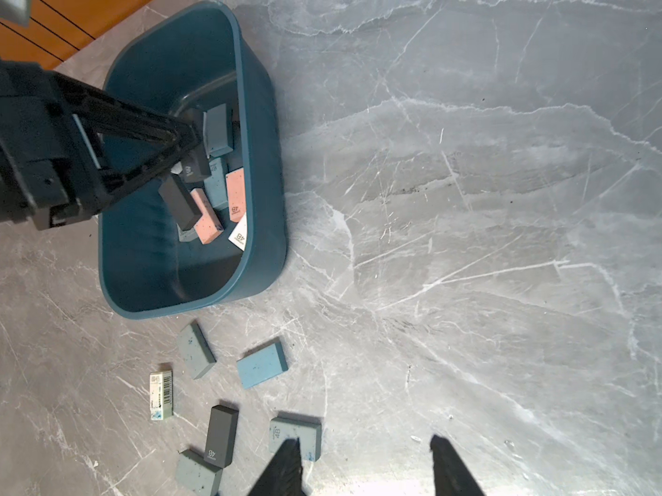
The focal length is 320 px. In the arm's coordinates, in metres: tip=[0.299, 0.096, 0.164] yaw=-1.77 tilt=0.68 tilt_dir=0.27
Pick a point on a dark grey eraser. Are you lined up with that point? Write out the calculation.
Dark grey eraser: pixel (223, 417)
Going straight down, the gripper lands at: (438, 376)
Gap right in the image: about -0.190 m
Gap up in the image: about -0.043 m
Image right, in the arm's axes = (cos(yaw), sin(yaw)) = (cos(-1.77), sin(-1.77)) = (-0.198, -0.980)
Image up, in the arm's axes = (-sin(yaw), cos(yaw)) = (0.980, -0.198)
Move = gap right * image right + gap up * image up = -0.190 * (-0.198, -0.980) + (-0.043) * (0.980, -0.198) = (-0.005, 0.195) m
Goal = tip + move = (0.299, 0.096) + (-0.005, 0.195) = (0.294, 0.291) m
Length of the move = sqrt((-0.005)^2 + 0.195^2) = 0.195 m
Lined up (within 0.02 m)? 0.195 >= 0.02, so no
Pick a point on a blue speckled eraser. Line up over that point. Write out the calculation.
Blue speckled eraser: pixel (264, 363)
Going straight down, the gripper lands at: (438, 376)
Gap right in the image: about -0.148 m
Gap up in the image: about 0.002 m
Image right, in the arm's axes = (cos(yaw), sin(yaw)) = (cos(-1.77), sin(-1.77)) = (-0.198, -0.980)
Image up, in the arm's axes = (-sin(yaw), cos(yaw)) = (0.980, -0.198)
Move = gap right * image right + gap up * image up = -0.148 * (-0.198, -0.980) + 0.002 * (0.980, -0.198) = (0.031, 0.145) m
Goal = tip + move = (0.299, 0.096) + (0.031, 0.145) = (0.330, 0.241) m
Length of the move = sqrt(0.031^2 + 0.145^2) = 0.148 m
Lined up to begin with (within 0.02 m)? 0.148 >= 0.02, so no
